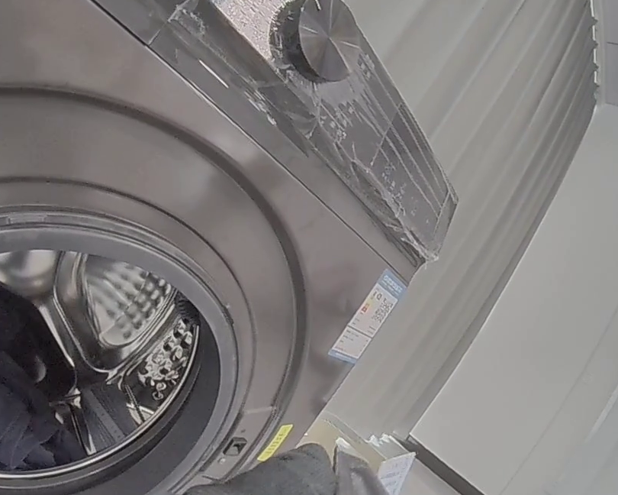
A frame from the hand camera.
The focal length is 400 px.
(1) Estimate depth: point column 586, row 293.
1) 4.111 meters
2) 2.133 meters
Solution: 2
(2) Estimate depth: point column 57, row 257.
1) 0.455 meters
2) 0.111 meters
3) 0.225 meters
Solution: 1
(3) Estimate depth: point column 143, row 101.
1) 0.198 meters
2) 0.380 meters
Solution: 1
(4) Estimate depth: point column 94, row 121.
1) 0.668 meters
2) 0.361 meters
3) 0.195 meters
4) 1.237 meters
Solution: 3
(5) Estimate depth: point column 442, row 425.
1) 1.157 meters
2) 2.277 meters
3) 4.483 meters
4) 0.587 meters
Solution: 2
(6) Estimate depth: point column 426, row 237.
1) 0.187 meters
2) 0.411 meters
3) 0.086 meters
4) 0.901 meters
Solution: 2
